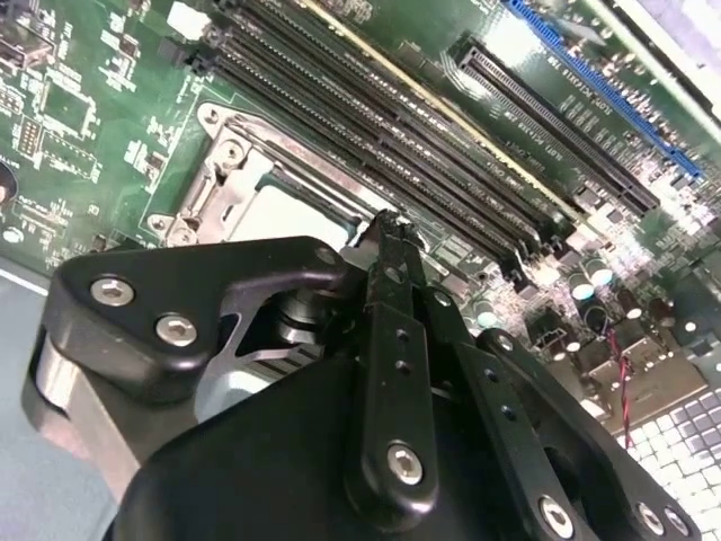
For the spot at pixel (55, 251) and the spot at pixel (216, 73), which is farther from the camera?
=> the spot at pixel (55, 251)
Depth-wise, how much farther is the spot at pixel (644, 451) than the spot at pixel (134, 284)? I need it in centimeters. A rough figure will do. Spell it out.
=> eleven centimetres
Can you tell if the spot at pixel (214, 301) is closer to the camera than the spot at pixel (98, 69)?
=> yep
How far back from the lens is the spot at pixel (430, 65)? I need it in centimeters. A rough figure will do. Spell it out.
=> fourteen centimetres
Roughly how far is the spot at pixel (134, 284) from the spot at pixel (55, 251) in the actual scene? I need it in centimeters. A rough figure will do. Spell it out.
=> sixteen centimetres
